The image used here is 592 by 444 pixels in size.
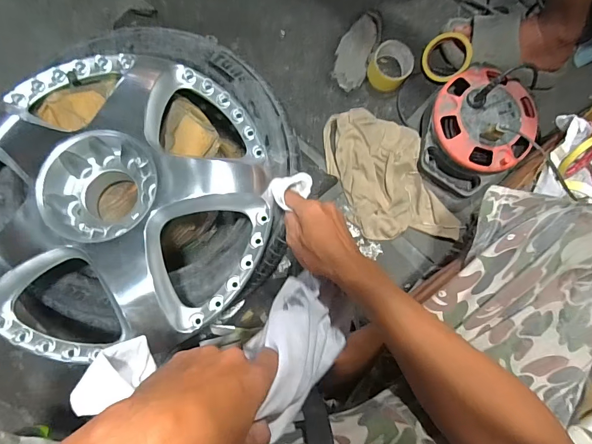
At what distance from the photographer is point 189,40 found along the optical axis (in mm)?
651

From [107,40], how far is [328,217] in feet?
1.655

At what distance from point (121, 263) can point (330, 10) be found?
72.3cm

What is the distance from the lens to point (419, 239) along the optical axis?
29.60 inches

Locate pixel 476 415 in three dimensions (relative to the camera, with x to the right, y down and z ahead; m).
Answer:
(0.155, 0.167, 0.310)

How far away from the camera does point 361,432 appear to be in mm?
327

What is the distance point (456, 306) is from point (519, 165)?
479 millimetres

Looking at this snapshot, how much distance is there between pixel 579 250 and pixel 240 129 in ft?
1.426

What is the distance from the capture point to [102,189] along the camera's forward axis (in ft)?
1.783

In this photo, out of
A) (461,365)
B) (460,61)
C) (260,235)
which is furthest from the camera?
(460,61)

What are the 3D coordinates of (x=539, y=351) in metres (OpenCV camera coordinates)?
(0.235, 0.126, 0.354)

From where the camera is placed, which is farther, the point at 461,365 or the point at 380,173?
the point at 380,173

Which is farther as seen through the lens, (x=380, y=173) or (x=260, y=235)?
(x=380, y=173)

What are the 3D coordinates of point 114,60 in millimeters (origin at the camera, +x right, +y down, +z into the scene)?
(-272, -239, 579)

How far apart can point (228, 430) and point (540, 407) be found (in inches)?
10.03

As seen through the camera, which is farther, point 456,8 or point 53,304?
point 456,8

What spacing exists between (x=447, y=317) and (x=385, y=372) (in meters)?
0.101

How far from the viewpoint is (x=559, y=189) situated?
61.2 cm

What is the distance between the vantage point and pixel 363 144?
0.766 meters

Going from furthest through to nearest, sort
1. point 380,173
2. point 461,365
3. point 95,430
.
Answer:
point 380,173 → point 461,365 → point 95,430

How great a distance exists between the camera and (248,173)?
601mm

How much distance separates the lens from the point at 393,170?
2.450 feet

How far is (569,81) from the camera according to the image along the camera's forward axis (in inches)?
35.30
